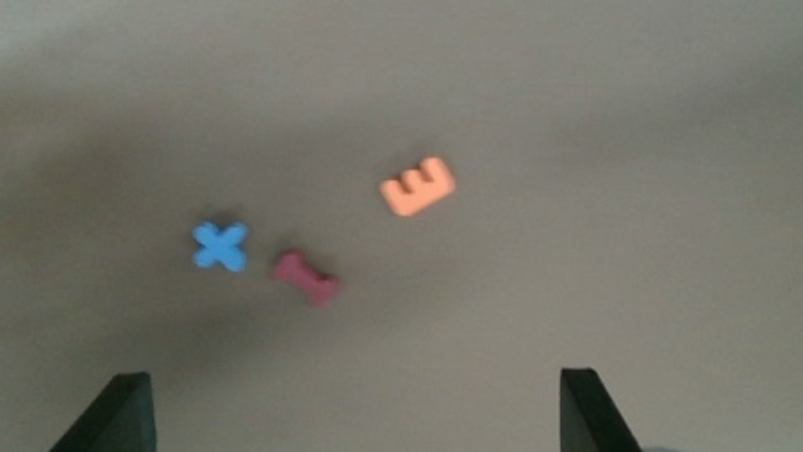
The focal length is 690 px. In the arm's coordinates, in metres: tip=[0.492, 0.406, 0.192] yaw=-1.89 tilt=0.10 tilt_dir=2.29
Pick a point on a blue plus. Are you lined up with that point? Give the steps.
Blue plus: pixel (222, 245)
Where the gripper would land: (394, 178)
Error right in the picture ≈ -0.088 m
Error up in the picture ≈ -0.036 m
Picture right, in the arm's axes = (cos(yaw), sin(yaw)) = (cos(-1.89), sin(-1.89)) = (-0.314, -0.949)
Picture up, in the arm's axes = (-sin(yaw), cos(yaw)) = (0.949, -0.314)
Move = error right × picture right + error up × picture up = -0.088 × (-0.314, -0.949) + (-0.036) × (0.949, -0.314) = (-0.007, 0.095) m
Goal = tip + move = (0.492, 0.406) + (-0.007, 0.095) = (0.485, 0.501) m
Distance to move = √((-0.007)² + 0.095²) = 0.095 m
Lined up (within 0.02 m)? 0.095 ≥ 0.02, so no
